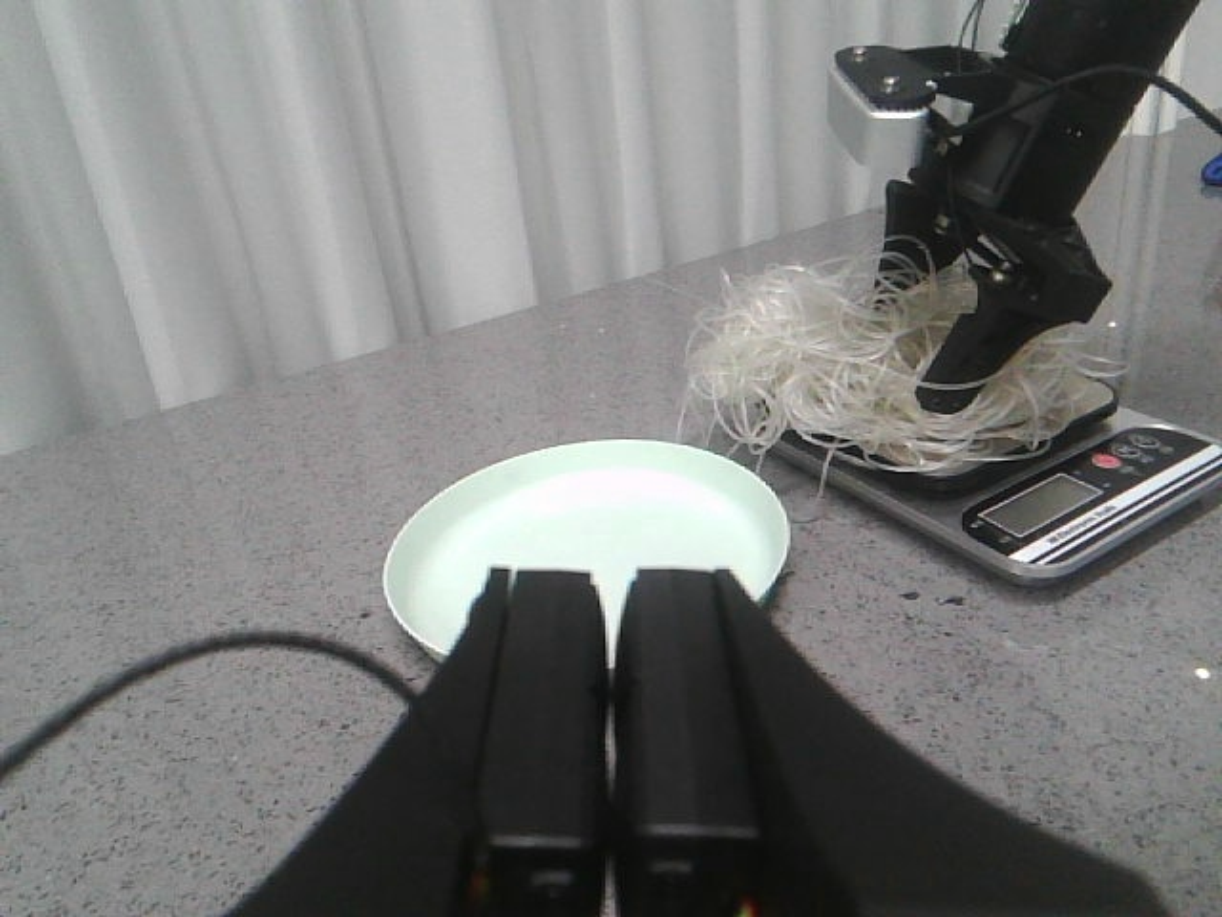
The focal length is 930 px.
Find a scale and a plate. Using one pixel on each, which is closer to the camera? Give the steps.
Scale: pixel (1041, 516), depth ~ 40.2 cm
Plate: pixel (608, 507), depth ~ 48.7 cm
Compare the depths: 40.2 < 48.7
Closer to the camera: scale
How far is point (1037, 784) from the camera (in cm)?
30.6
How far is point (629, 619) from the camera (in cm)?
10.6
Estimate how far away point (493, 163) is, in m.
0.76
